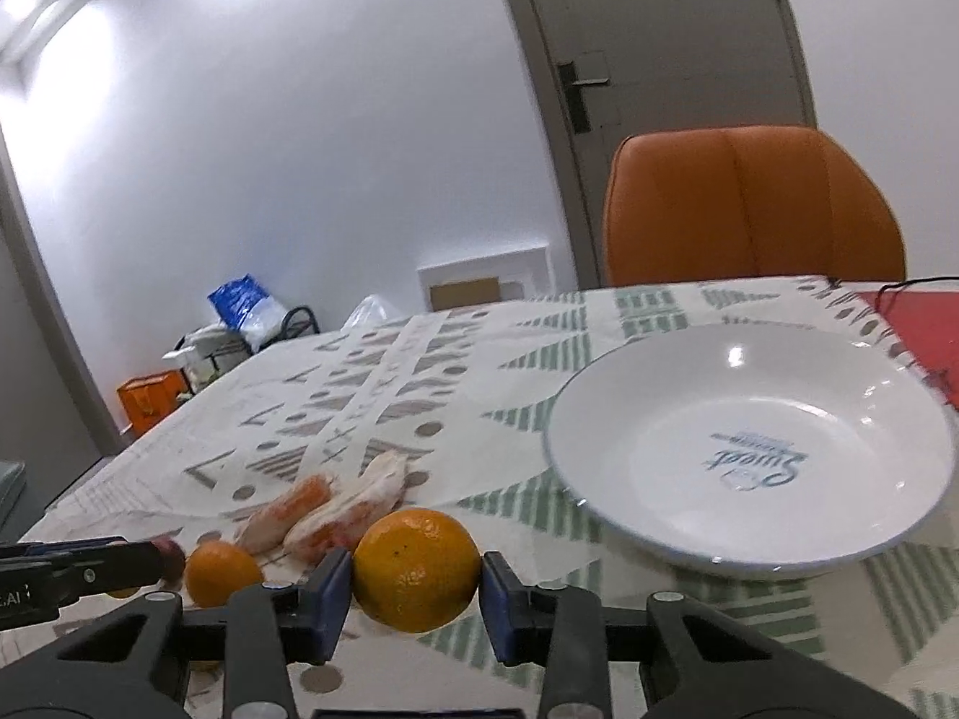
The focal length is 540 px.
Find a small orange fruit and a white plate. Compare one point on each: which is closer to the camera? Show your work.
Small orange fruit: at (417, 562), depth ≈ 12.1 cm
White plate: at (758, 448), depth ≈ 23.9 cm
Compare the depths: 12.1 < 23.9
Closer to the camera: small orange fruit
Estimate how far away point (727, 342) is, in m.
0.28
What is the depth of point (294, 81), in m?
1.57
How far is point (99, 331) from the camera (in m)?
2.49
